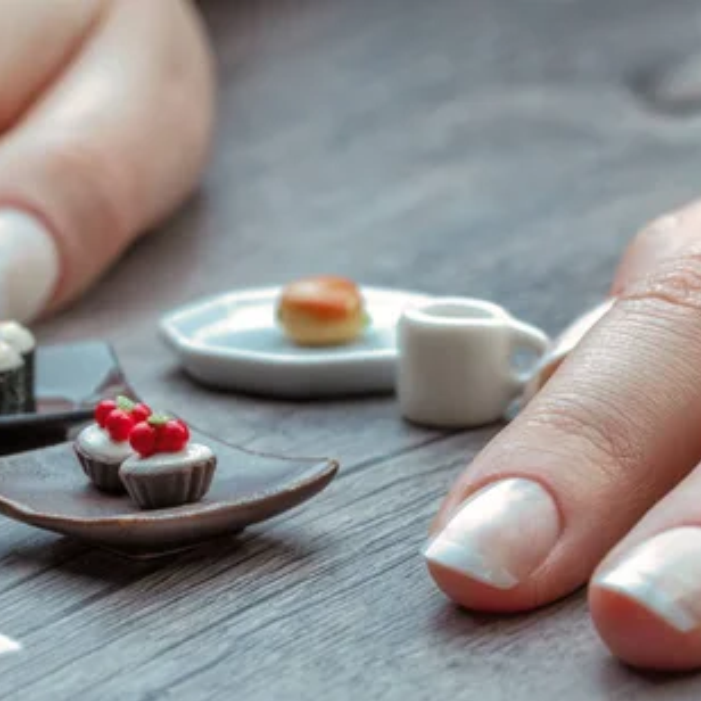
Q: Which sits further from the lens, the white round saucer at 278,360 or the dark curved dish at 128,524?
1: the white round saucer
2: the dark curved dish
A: 1
